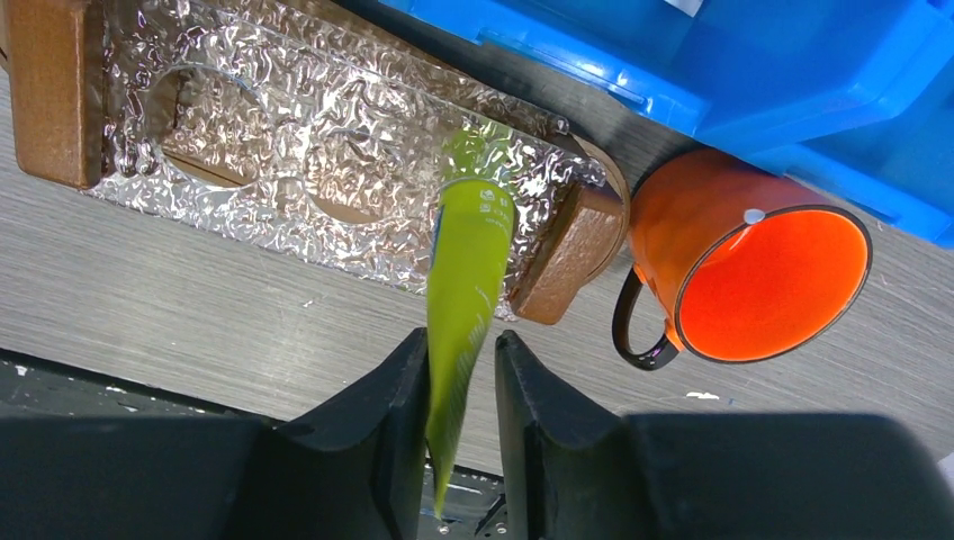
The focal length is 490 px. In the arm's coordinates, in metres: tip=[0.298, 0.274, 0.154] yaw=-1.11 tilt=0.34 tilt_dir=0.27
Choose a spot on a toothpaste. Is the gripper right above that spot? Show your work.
Toothpaste: pixel (467, 271)
Spot straight below the gripper: (447, 178)
Gap right in the image ≈ 0.002 m
Gap up in the image ≈ 0.025 m (as if seen from straight overhead; perspective puts the point's pixel below the landing spot)
Image right, in the arm's axes = (cos(yaw), sin(yaw)) = (cos(-1.11), sin(-1.11)) = (0.445, -0.896)
Image up, in the arm's axes = (-sin(yaw), cos(yaw)) = (0.896, 0.445)
Move = gap right × image right + gap up × image up = 0.002 × (0.445, -0.896) + 0.025 × (0.896, 0.445) = (0.023, 0.009) m
Goal = tip + move = (0.298, 0.274) + (0.023, 0.009) = (0.321, 0.283) m
Distance to move = √(0.023² + 0.009²) = 0.025 m
Lined up (within 0.02 m)? 0.025 ≥ 0.02, so no
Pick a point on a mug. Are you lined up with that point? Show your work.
Mug: pixel (698, 225)
Spot straight below the gripper: (447, 178)
Gap right in the image ≈ 0.111 m
Gap up in the image ≈ -0.001 m
Image right, in the arm's axes = (cos(yaw), sin(yaw)) = (cos(-1.11), sin(-1.11)) = (0.445, -0.896)
Image up, in the arm's axes = (-sin(yaw), cos(yaw)) = (0.896, 0.445)
Move = gap right × image right + gap up × image up = 0.111 × (0.445, -0.896) + (-0.001) × (0.896, 0.445) = (0.048, -0.100) m
Goal = tip + move = (0.298, 0.274) + (0.048, -0.100) = (0.346, 0.174) m
Distance to move = √(0.048² + (-0.100)²) = 0.111 m
Lined up (within 0.02 m)? 0.111 ≥ 0.02, so no
